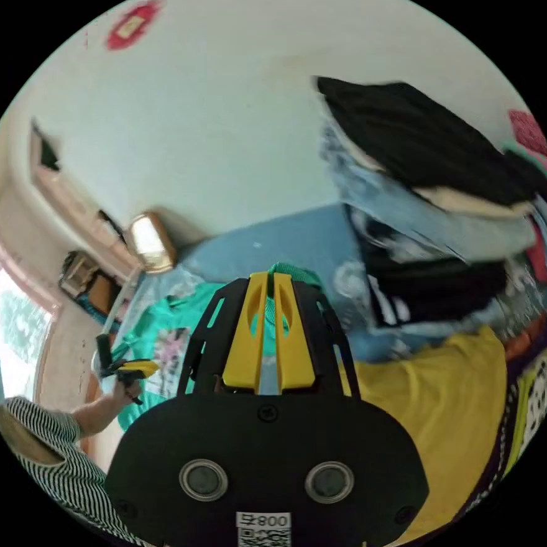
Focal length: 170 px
Query: Looking at this photo, what's the depth of the point at [155, 353] (cm)? A rough figure will do. Just the number.
Result: 56
Query: Looking at this photo, what's the depth of the point at [114, 240] (cm)? A rough figure will do. Just the number.
Result: 124
Query: Looking at this photo, what's the depth of the point at [145, 290] (cm)? A rough figure will do. Just the number.
Result: 90
